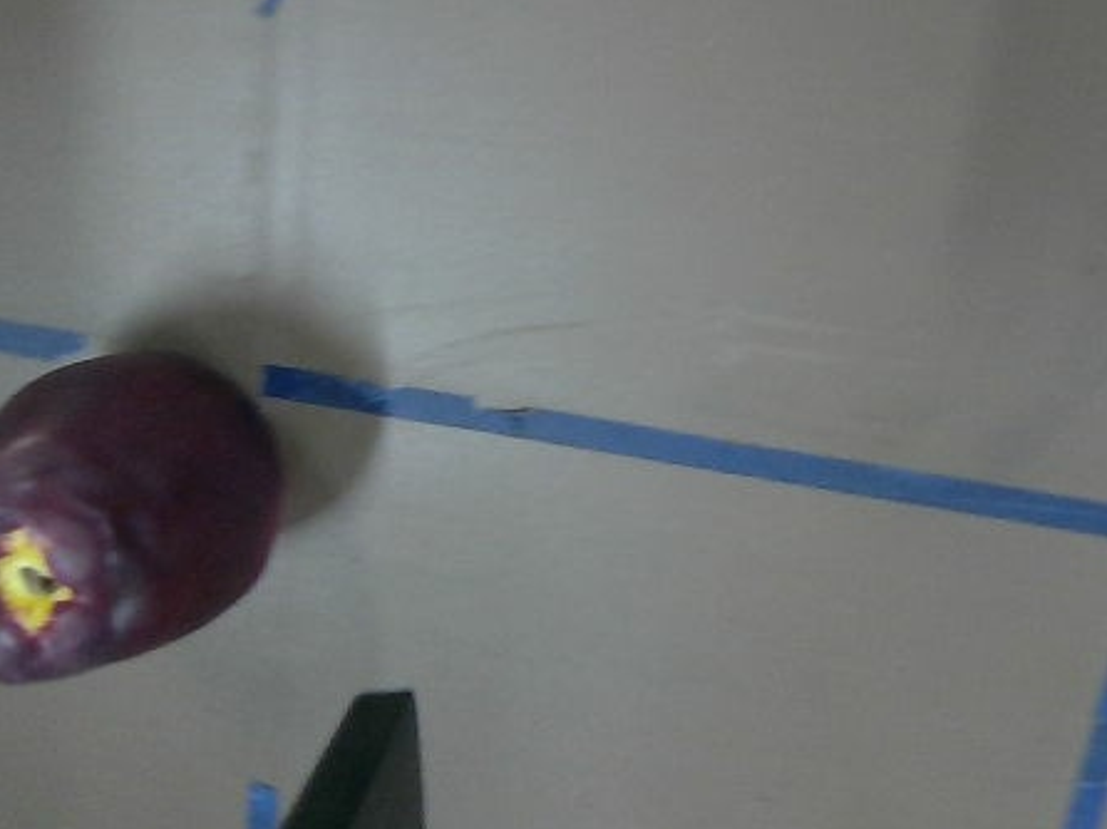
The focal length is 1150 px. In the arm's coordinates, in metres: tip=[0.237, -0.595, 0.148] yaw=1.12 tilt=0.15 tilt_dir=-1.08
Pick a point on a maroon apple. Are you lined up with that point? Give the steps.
Maroon apple: pixel (107, 517)
Going straight down, the gripper lands at: (771, 386)
Error right in the picture ≈ -0.150 m
Error up in the picture ≈ -0.012 m
Picture right, in the arm's axes = (cos(yaw), sin(yaw)) = (cos(1.12), sin(1.12)) = (0.436, 0.900)
Picture up, in the arm's axes = (-sin(yaw), cos(yaw)) = (-0.900, 0.436)
Move = error right * picture right + error up * picture up = -0.150 * (0.436, 0.900) + (-0.012) * (-0.900, 0.436) = (-0.055, -0.140) m
Target = tip + move = (0.237, -0.595) + (-0.055, -0.140) = (0.182, -0.735) m
Length of the move = sqrt((-0.055)^2 + (-0.140)^2) = 0.150 m
Lined up (within 0.02 m)? 0.150 >= 0.02, so no
